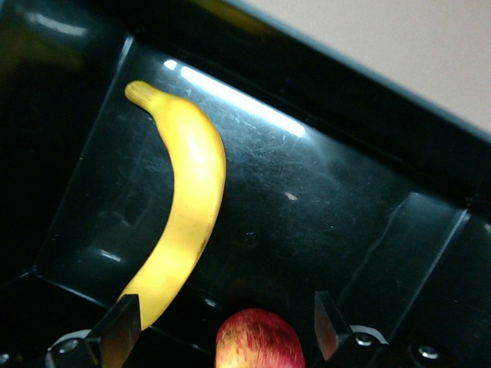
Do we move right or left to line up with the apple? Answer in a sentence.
To center on the apple, the arm must translate right.
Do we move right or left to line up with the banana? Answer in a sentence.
To center on the banana, the arm must translate left.
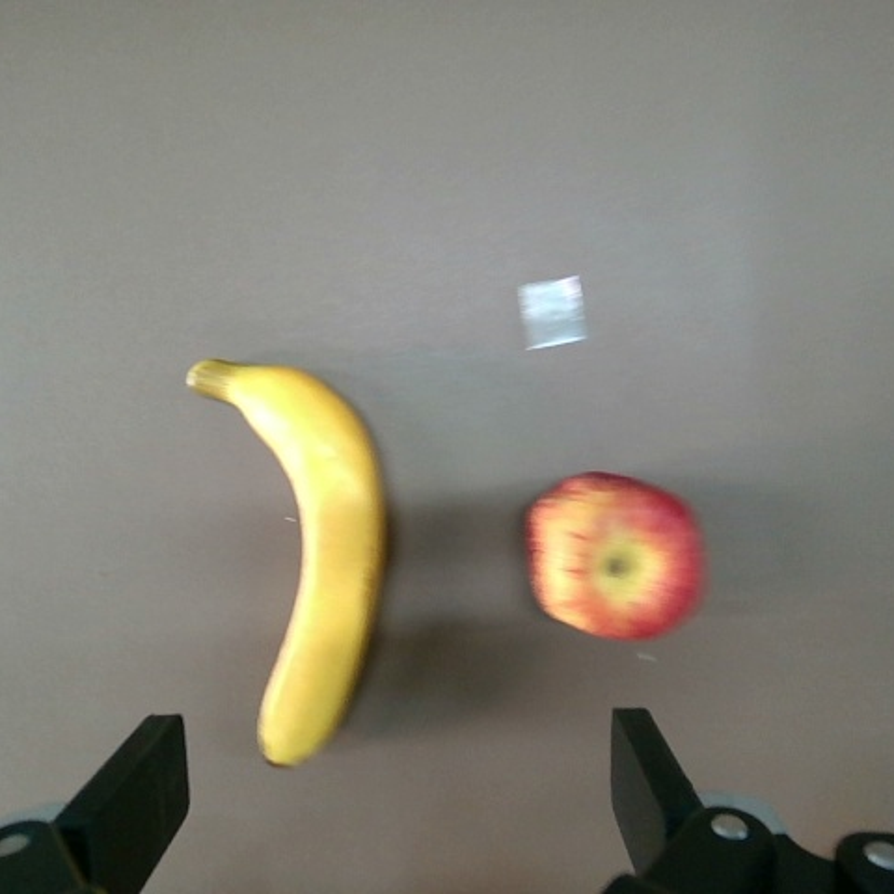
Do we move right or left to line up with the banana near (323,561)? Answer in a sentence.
To center on the banana near (323,561), the arm must translate left.
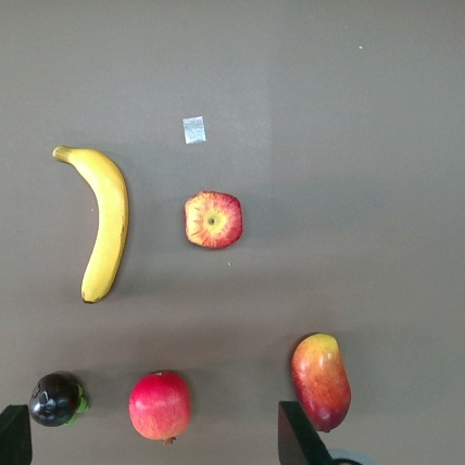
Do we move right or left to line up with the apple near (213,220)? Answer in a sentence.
To center on the apple near (213,220), the arm must translate right.
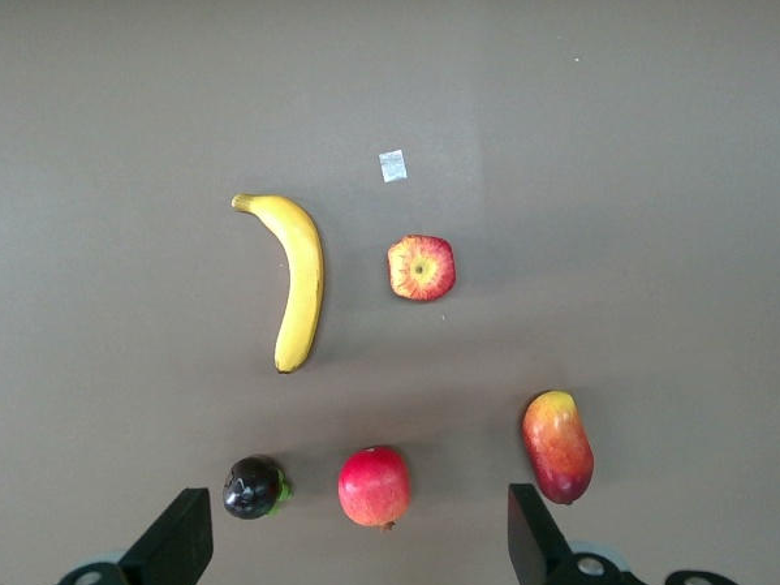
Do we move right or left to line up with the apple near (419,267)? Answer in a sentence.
To center on the apple near (419,267), the arm must translate right.
